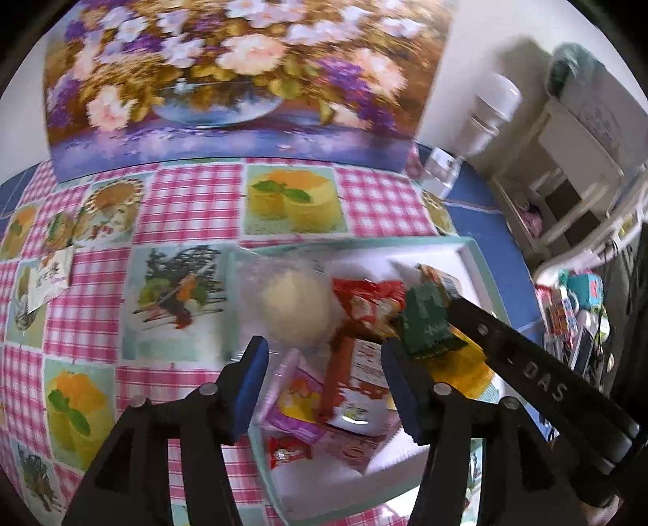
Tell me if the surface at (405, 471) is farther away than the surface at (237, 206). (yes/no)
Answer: No
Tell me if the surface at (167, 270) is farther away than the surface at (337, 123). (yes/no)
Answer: No
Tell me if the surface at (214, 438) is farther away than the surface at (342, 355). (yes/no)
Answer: No
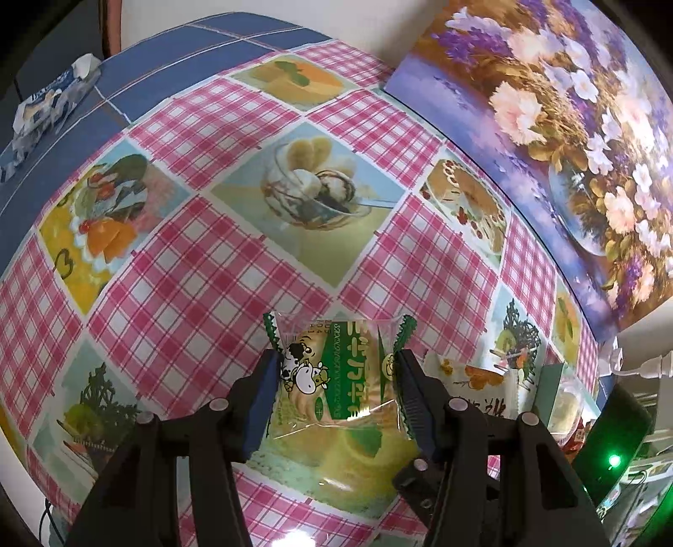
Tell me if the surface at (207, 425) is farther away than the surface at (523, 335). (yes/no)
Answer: No
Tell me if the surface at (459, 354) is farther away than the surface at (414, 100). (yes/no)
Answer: No
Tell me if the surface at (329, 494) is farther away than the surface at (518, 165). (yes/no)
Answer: No
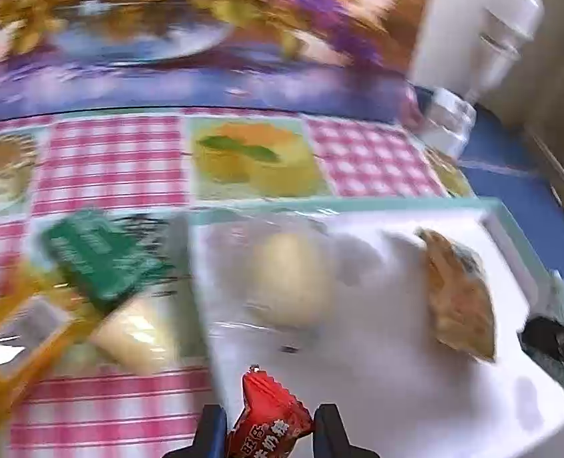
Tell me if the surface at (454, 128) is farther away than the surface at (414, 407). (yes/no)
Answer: Yes
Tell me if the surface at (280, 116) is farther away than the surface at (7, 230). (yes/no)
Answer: Yes
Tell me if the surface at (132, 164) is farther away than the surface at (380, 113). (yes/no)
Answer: No
